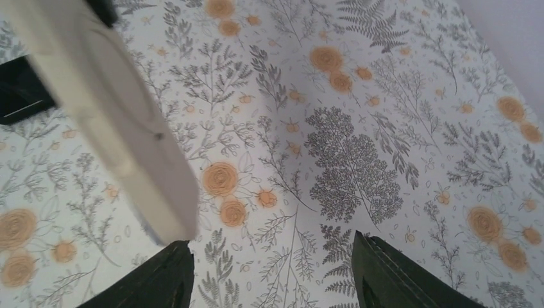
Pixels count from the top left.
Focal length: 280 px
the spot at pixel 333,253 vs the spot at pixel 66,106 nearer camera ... the spot at pixel 66,106
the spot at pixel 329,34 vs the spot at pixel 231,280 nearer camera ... the spot at pixel 231,280
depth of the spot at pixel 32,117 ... 12.2 in
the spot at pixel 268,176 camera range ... 12.2 in
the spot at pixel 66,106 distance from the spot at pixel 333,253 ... 10.3 in
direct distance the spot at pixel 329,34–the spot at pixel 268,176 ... 9.2 in
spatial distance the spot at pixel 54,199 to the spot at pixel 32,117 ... 4.2 in
